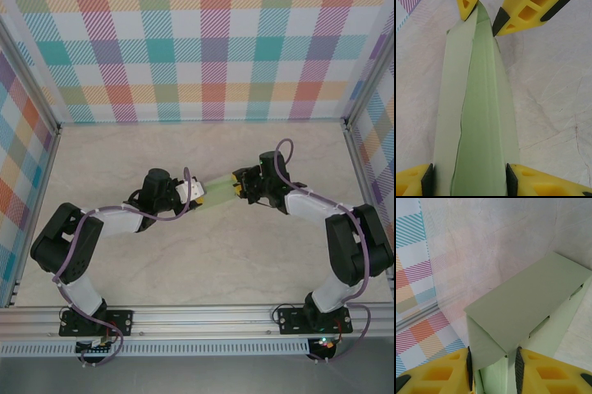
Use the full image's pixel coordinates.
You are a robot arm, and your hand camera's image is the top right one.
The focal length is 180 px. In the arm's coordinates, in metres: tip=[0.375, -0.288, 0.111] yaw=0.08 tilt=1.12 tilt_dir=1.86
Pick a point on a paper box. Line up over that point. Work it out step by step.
Paper box: pixel (480, 111)
Spot straight below the gripper: (470, 174)
Error right in the image: about 0.012 m
Error up in the image: about 0.028 m
Image right, in the arm's axes = (cos(yaw), sin(yaw)) = (cos(0.08), sin(0.08)) = (0.997, 0.080)
Image up, in the arm's axes = (-sin(yaw), cos(yaw)) = (-0.080, 0.997)
Move = error right * image right + error up * image up = 0.012 * (0.997, 0.080) + 0.028 * (-0.080, 0.997) = (0.010, 0.029) m
Target = tip + move = (0.375, -0.288) + (0.010, 0.029) = (0.385, -0.259) m
Distance to move = sqrt(0.010^2 + 0.029^2) = 0.031 m
Lined up before moving (within 0.02 m)? 0.031 >= 0.02, so no
